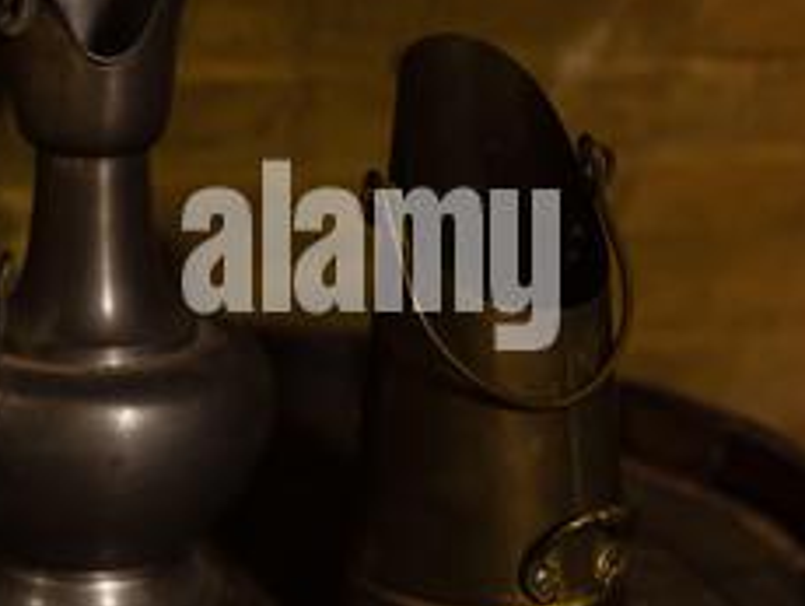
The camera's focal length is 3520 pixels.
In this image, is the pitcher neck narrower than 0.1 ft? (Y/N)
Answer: N
